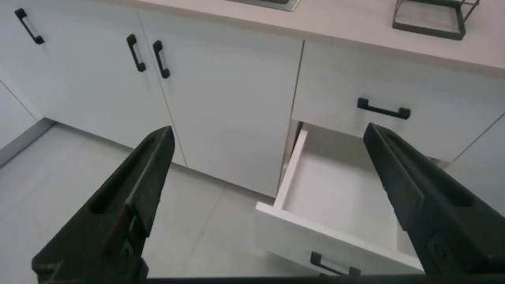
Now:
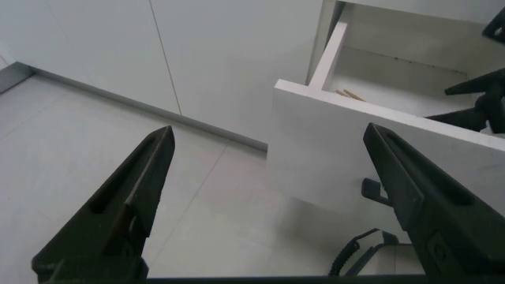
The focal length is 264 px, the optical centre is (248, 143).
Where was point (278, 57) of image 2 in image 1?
[262, 143]
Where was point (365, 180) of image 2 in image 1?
[312, 252]
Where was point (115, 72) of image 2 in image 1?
[132, 135]
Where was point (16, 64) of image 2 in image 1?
[43, 119]
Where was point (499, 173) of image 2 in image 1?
[376, 260]
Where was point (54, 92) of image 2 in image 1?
[76, 141]
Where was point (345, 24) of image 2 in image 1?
[306, 132]
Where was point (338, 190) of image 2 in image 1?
[299, 255]
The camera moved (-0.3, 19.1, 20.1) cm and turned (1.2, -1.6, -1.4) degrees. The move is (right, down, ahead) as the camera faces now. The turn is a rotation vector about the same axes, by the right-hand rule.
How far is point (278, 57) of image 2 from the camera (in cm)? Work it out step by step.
Same point in image 1: (262, 143)
Lens distortion: small
Corrected for the turn = (262, 143) rotated by (-1.2, 1.6, 1.4) degrees = (269, 149)
Parallax in y = 149 - 57 = 92 px
Pixels from centre = 149 - 143 = 6 px
Depth = (focal length * move down - pixels from centre * move ahead) / parallax = (264 * 19.1 - 6 * 20.1) / 92 = (5042.4 - 120.6) / 92 = 4921.8 / 92 = 53.5 cm
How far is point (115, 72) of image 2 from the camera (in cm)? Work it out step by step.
Same point in image 1: (132, 135)
Lens distortion: small
Corrected for the turn = (132, 135) rotated by (-1.2, 1.6, 1.4) degrees = (141, 138)
Parallax in y = 138 - 72 = 66 px
Pixels from centre = 138 - 143 = -5 px
Depth = (focal length * move down - pixels from centre * move ahead) / parallax = (264 * 19.1 - (-5) * 20.1) / 66 = (5042.4 - (-100.5)) / 66 = 5142.9 / 66 = 77.9 cm
